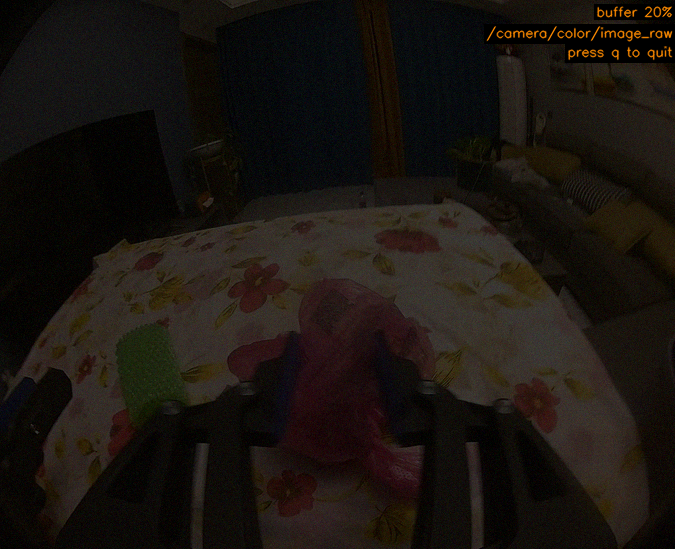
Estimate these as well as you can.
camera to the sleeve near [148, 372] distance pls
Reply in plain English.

I'd estimate 15.5 cm.

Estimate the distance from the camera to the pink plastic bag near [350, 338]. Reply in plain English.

About 10.0 cm.

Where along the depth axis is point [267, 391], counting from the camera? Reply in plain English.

Its depth is about 7.4 cm.

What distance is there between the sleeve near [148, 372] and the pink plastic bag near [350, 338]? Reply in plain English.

Somewhere around 17.0 cm.

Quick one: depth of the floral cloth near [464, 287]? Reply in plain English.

Somewhere near 23.2 cm.

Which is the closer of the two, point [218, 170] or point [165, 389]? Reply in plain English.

That would be point [165, 389].

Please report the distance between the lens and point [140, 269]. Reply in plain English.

The camera is 35.9 cm from point [140, 269].

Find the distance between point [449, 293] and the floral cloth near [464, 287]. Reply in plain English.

1.9 cm

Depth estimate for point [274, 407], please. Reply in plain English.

Approximately 6.8 cm.

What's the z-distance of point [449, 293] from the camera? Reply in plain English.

Approximately 22.9 cm.

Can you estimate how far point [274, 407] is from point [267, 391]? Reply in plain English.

About 0.7 cm apart.

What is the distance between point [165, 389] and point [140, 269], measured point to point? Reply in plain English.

That's roughly 32.0 cm.

